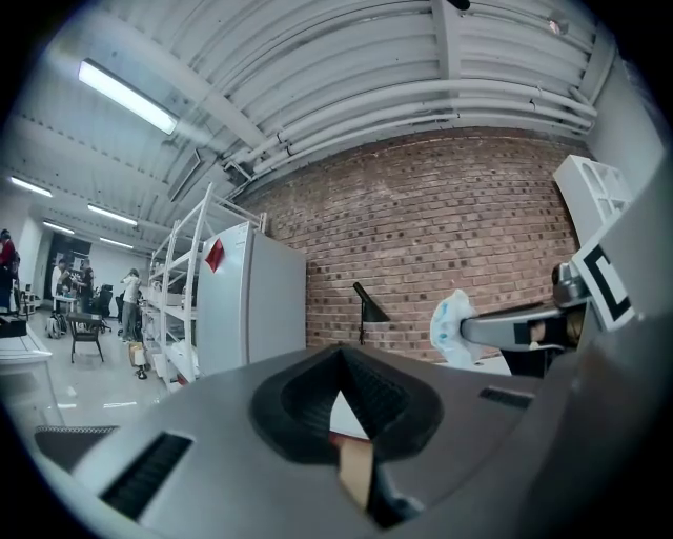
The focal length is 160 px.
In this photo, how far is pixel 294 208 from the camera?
4.625 feet

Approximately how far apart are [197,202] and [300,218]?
1.918 metres

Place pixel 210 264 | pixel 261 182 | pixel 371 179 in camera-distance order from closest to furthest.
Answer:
pixel 210 264
pixel 371 179
pixel 261 182

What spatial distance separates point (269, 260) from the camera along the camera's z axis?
0.819m

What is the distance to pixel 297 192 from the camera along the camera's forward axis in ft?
4.753

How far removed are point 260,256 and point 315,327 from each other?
650mm

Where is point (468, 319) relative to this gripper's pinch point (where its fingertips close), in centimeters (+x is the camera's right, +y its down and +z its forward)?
(12.4, -0.1, 2.0)

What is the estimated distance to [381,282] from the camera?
0.993m

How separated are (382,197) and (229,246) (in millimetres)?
1042

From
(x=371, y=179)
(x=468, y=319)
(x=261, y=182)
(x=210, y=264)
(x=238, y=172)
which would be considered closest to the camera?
(x=468, y=319)

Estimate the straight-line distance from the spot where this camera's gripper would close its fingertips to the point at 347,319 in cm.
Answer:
96.8

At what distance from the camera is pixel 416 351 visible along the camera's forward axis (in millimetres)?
827

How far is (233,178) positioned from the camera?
1.548 meters

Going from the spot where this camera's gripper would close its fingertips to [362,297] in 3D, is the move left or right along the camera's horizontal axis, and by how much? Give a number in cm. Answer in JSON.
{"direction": "right", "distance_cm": 12.9}

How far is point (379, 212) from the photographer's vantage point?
1083 millimetres

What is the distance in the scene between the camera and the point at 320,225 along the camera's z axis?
125.9 centimetres

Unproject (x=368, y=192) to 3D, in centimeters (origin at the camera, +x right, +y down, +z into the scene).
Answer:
(23.8, -58.8, 114.5)

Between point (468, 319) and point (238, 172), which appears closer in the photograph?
point (468, 319)

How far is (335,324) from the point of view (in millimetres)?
1056

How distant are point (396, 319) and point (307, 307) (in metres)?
0.641

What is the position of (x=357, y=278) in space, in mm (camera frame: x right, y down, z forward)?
(130, 69, 1061)

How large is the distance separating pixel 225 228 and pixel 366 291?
1443mm

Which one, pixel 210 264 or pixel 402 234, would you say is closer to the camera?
pixel 210 264

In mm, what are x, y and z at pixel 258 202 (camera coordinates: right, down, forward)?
(-936, -774, 1681)

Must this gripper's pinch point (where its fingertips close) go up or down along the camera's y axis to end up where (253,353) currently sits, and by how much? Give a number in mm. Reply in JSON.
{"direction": "down", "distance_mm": 347}

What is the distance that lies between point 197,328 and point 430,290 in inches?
56.75

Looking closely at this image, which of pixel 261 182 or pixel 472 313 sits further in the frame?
pixel 261 182
